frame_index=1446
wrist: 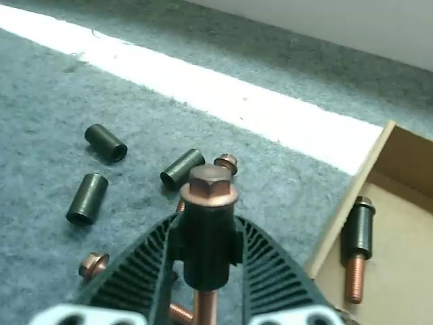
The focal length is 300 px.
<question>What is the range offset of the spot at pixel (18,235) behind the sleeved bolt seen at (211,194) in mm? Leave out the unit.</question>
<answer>94</answer>
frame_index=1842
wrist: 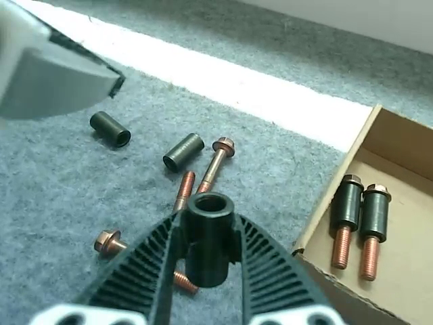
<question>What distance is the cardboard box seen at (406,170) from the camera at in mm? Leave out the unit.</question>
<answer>273</answer>
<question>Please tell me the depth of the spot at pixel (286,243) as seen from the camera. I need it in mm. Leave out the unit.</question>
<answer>224</answer>
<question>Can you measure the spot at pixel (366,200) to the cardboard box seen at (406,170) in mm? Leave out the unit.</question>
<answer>68</answer>
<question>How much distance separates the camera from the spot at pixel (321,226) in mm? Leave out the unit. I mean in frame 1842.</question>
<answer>234</answer>
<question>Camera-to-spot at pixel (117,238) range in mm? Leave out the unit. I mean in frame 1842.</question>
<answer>210</answer>
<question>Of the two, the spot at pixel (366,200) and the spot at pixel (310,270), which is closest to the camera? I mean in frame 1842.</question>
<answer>spot at pixel (310,270)</answer>
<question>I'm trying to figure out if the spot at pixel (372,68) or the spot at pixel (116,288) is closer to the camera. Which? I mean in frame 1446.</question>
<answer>spot at pixel (116,288)</answer>
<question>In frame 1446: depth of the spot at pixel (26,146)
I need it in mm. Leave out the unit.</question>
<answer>251</answer>
